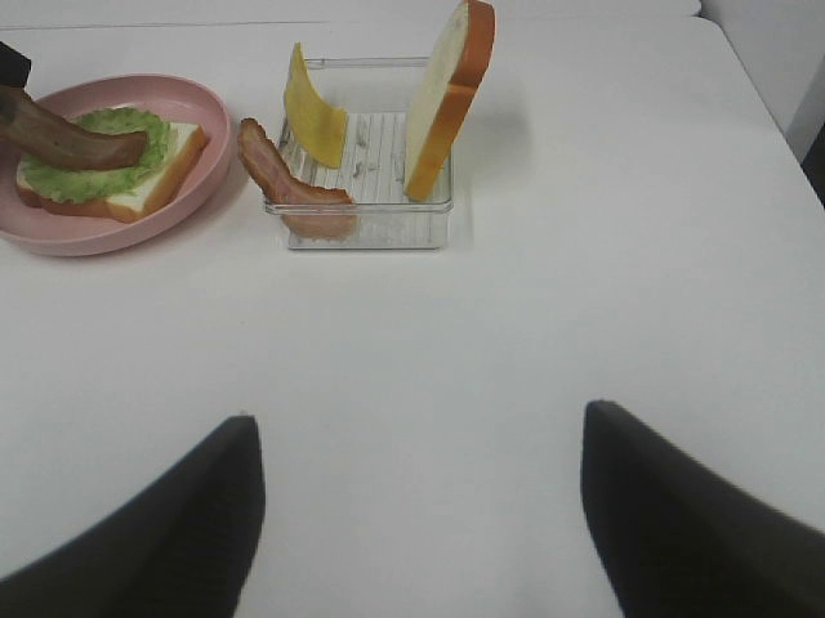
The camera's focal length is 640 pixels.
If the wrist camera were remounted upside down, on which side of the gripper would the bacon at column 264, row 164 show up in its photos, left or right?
right
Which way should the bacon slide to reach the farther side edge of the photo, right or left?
right
